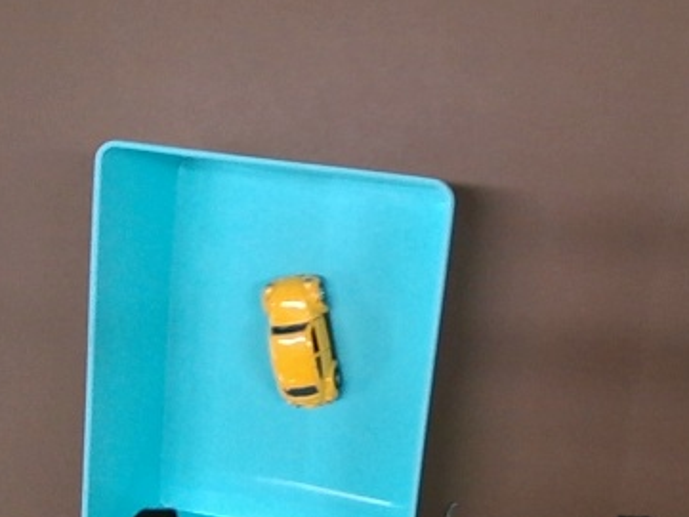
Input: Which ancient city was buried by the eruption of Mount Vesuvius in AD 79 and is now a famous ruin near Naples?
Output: The city was Pompeii.
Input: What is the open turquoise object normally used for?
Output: It is normally used for holding or storing small items.
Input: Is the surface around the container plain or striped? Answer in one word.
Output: Plain
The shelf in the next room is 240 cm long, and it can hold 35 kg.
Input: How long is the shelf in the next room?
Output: 240 cm
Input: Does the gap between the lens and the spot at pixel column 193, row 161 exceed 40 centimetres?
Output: yes
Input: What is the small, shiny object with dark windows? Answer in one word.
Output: Car
